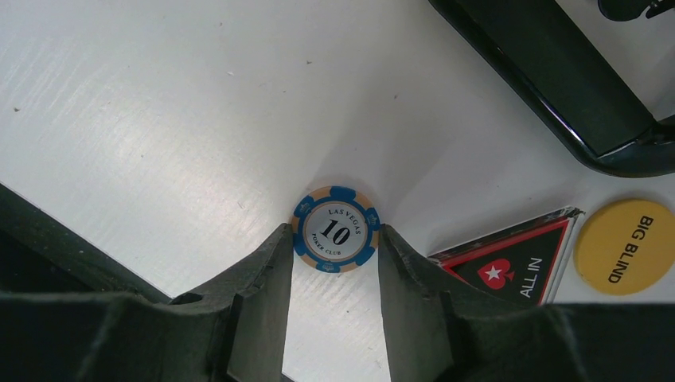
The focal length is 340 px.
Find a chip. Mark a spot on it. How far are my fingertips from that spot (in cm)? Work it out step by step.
Where the fingertips would meet: pixel (336, 230), depth ≈ 14.9 cm
Chip: pixel (336, 219), depth ≈ 15.0 cm
Forward = object depth − fingertip depth = 15.0 − 14.9 = 0.1 cm
Right of the fingertips ≈ 0.0 cm
Down from the fingertips ≈ -0.5 cm
Straight-line distance = √(forward² + right² + down²) = √(0.1² + 0.0² + (-0.5)²) = 0.5 cm
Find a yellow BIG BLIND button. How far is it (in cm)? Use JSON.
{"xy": [624, 251], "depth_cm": 15.8}
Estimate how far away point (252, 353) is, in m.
0.071
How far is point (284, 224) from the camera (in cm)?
14.6
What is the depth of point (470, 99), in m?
0.142
